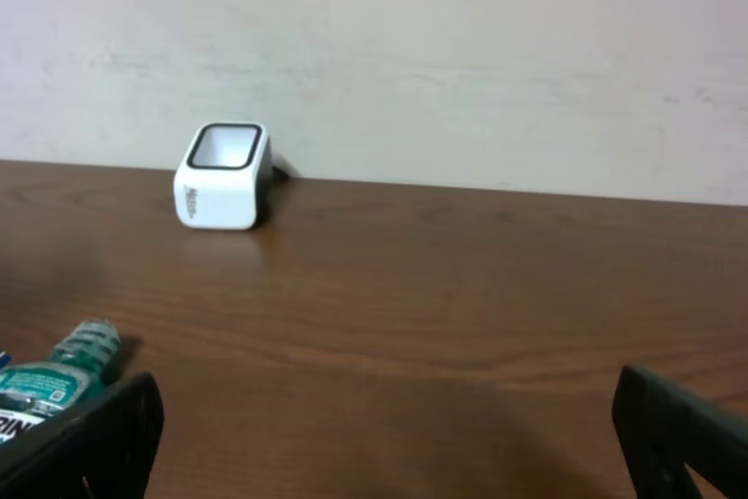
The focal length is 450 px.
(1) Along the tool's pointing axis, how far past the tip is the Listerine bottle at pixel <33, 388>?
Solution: 0.117 m
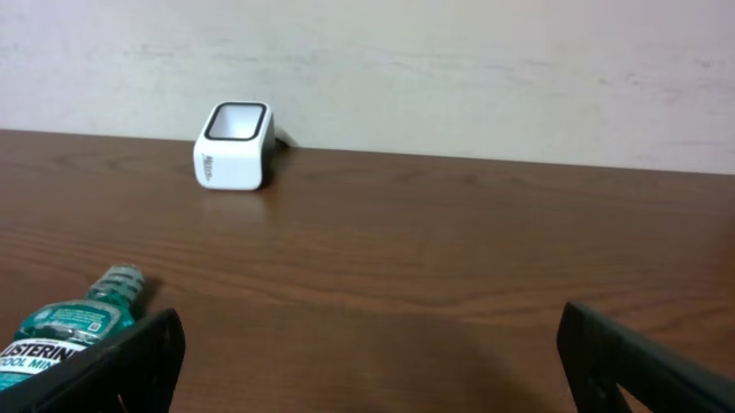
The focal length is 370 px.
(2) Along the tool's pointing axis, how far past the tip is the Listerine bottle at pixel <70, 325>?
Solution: 0.114 m
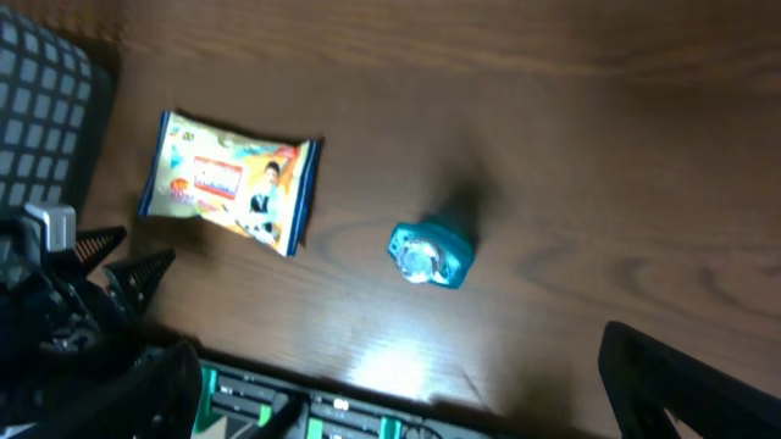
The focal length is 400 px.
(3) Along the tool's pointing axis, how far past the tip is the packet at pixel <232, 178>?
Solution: 0.360 m
